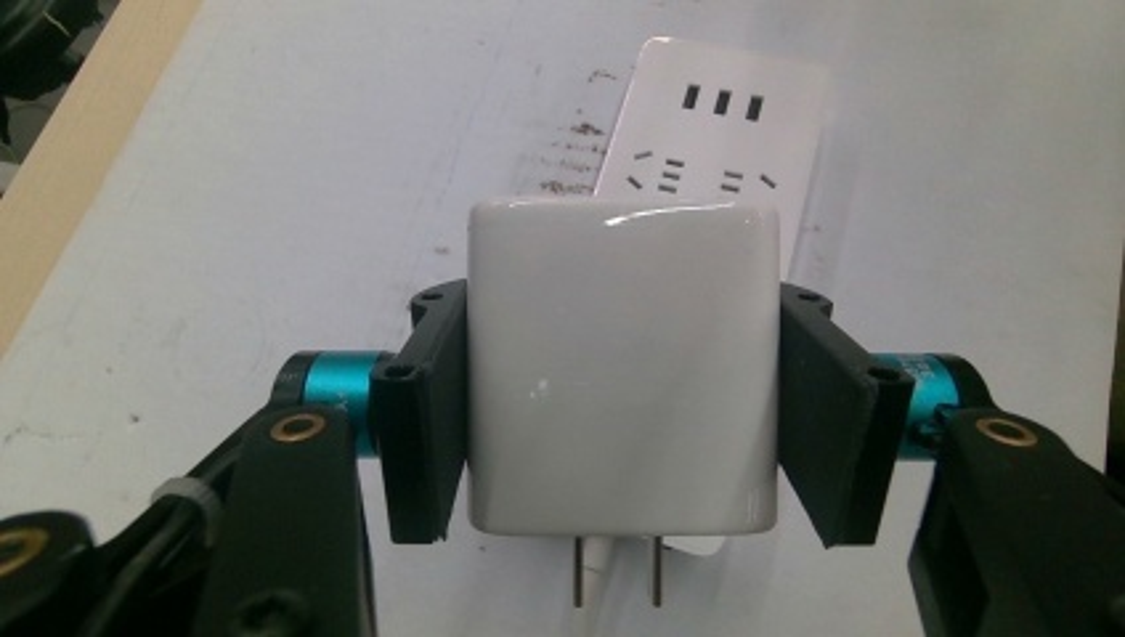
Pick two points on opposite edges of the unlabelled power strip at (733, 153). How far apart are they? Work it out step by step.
Real size ≈ 8.5 cm
Edges: (617, 125), (810, 173)
Size in the image = √((810 − 617)² + (173 − 125)²) = 199 px
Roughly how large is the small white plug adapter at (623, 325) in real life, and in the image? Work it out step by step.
Real size ≈ 5.2 cm
Edges: (623, 200), (623, 534)
Size in the image = 534 − 200 = 334 px
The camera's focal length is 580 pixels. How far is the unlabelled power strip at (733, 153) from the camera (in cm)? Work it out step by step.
Distance = focal length × real size / size in the image = 580 × 8.5 / 199 = 24.8 cm
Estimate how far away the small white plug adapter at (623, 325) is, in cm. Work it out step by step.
Distance = focal length × real size / size in the image = 580 × 5.2 / 334 = 9.0 cm
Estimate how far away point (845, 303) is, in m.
0.250
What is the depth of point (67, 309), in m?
0.308
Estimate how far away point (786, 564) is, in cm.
22.4
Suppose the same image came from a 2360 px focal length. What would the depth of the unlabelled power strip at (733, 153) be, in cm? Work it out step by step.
Distance = focal length × real size / size in the image = 2360 × 8.5 / 199 = 100.8 cm
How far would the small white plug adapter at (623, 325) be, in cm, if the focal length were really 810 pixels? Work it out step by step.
Distance = focal length × real size / size in the image = 810 × 5.2 / 334 = 12.6 cm
